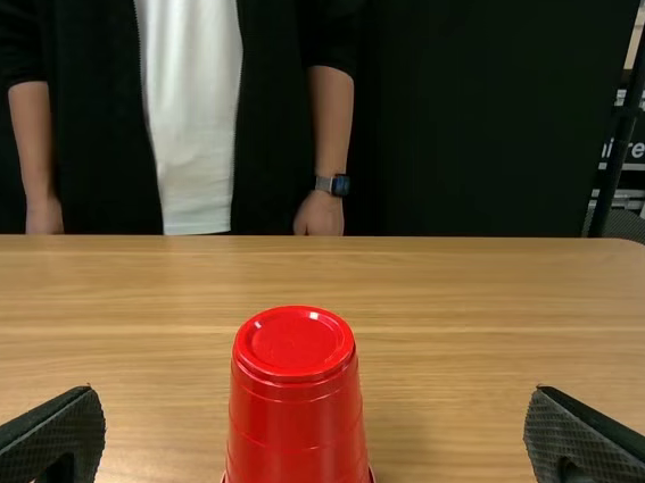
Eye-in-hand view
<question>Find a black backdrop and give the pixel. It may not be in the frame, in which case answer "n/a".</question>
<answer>(490,101)</answer>
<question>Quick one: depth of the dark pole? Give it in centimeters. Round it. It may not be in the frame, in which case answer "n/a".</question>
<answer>89 cm</answer>
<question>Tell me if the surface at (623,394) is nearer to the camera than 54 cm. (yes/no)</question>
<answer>Yes</answer>
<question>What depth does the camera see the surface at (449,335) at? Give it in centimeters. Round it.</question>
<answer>42 cm</answer>
